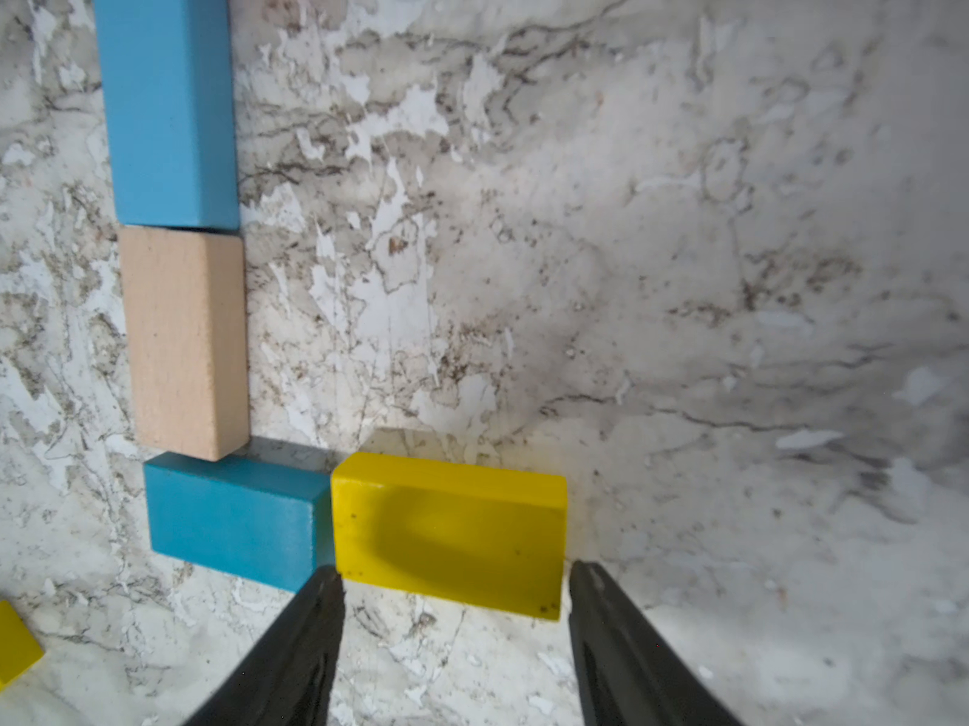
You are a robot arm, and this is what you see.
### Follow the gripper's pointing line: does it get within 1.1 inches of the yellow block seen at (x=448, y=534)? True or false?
true

